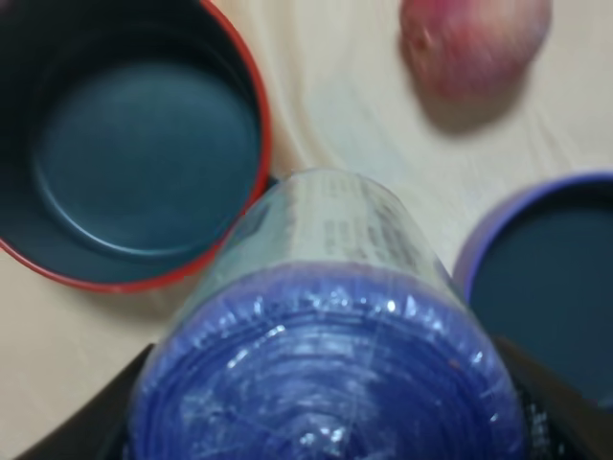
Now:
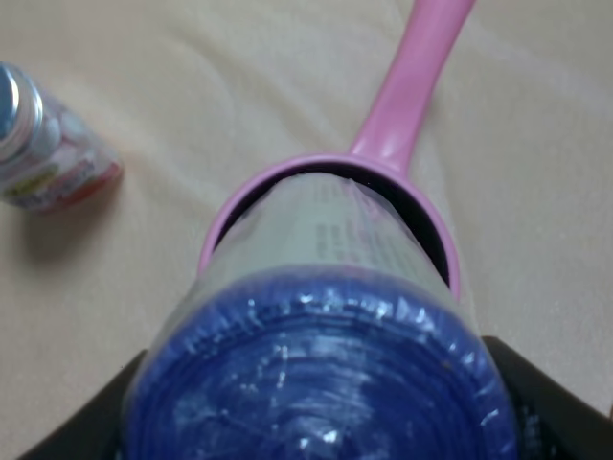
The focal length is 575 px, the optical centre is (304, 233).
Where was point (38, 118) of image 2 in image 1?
out of view
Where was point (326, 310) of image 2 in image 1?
moved
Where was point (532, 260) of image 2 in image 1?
out of view
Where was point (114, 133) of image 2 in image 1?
out of view
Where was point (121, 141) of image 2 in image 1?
out of view
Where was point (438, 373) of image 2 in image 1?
on the gripper
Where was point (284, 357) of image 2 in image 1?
moved
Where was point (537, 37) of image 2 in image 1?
out of view
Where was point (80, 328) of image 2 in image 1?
out of view
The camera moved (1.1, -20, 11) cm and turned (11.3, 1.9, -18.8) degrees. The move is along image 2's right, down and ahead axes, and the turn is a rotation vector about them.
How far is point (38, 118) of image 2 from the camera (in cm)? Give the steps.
Match in image 1: out of view, so can't triangulate
Estimated depth: about 17.2 cm
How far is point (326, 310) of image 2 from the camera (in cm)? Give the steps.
Match in image 1: it moved, so can't triangulate
Estimated depth: about 7.4 cm
